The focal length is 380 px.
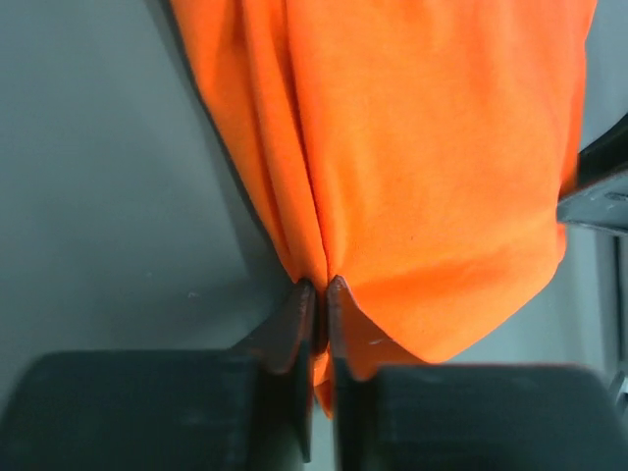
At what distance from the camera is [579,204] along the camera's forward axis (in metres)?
0.239

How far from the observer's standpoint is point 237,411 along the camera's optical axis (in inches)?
1.40

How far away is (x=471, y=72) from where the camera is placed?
0.187 meters

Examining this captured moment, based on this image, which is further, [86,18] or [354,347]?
[86,18]

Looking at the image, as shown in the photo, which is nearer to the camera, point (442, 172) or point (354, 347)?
point (354, 347)

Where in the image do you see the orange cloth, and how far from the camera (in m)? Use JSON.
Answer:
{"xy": [422, 147], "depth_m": 0.172}

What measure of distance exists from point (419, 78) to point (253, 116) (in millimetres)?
84

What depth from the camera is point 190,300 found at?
0.125 m

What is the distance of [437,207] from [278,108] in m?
0.088

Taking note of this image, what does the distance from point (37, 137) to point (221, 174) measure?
0.165 feet

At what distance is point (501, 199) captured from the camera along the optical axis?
0.674 ft

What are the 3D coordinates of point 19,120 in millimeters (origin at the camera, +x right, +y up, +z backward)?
(-74, 28, -93)

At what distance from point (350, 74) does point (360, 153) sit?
0.030 meters

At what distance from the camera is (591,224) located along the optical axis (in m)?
0.244

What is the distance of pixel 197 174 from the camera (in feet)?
0.403

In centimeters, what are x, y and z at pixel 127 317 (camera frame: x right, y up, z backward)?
(-5.7, -2.4, -11.3)

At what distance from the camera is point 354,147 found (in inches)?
5.85

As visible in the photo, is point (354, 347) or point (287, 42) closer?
point (354, 347)
